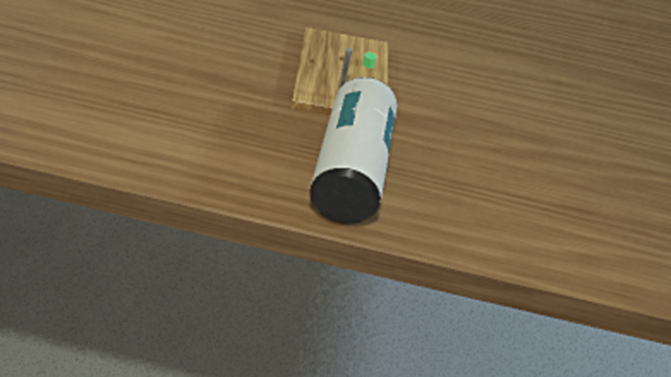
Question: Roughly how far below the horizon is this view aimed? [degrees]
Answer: Approx. 40 deg

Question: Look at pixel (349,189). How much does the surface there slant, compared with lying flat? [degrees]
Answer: Approx. 90 deg

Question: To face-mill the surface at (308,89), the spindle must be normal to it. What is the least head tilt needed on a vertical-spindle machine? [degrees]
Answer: Approx. 0 deg

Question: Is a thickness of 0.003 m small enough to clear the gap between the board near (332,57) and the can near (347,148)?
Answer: Yes

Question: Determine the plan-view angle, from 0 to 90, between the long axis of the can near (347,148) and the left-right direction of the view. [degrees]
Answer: Approx. 81 deg

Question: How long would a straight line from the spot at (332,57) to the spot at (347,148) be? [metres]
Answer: Approx. 0.200 m

